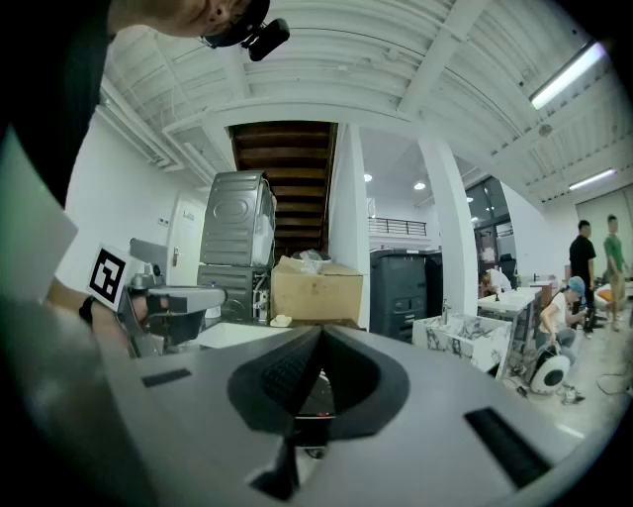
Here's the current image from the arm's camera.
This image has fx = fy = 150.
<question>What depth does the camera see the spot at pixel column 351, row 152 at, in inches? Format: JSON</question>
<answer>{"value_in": 50.9}</answer>
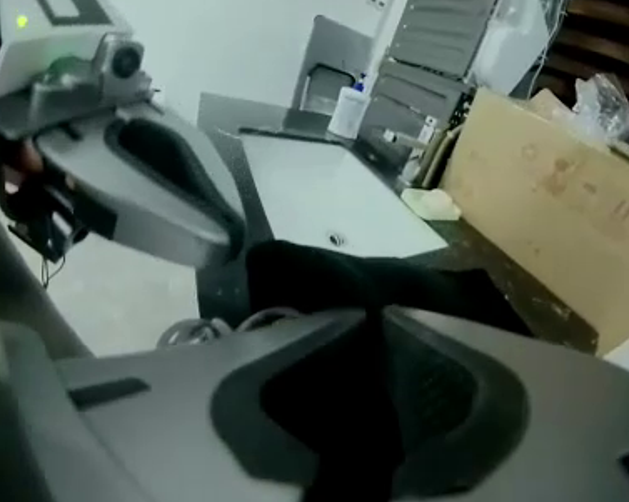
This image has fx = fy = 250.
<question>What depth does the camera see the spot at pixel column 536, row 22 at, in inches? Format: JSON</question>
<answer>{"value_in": 17.1}</answer>
